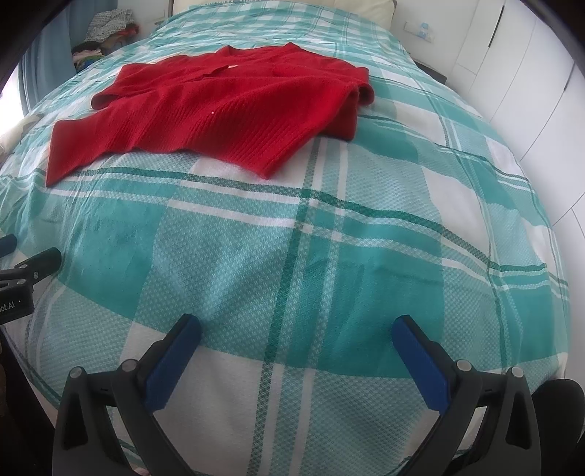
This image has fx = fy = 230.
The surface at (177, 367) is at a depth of 74 mm.
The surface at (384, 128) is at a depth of 203 mm.
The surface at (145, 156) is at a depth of 134 mm.
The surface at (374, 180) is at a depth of 145 mm.
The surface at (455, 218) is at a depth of 142 mm.
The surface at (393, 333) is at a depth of 101 mm.
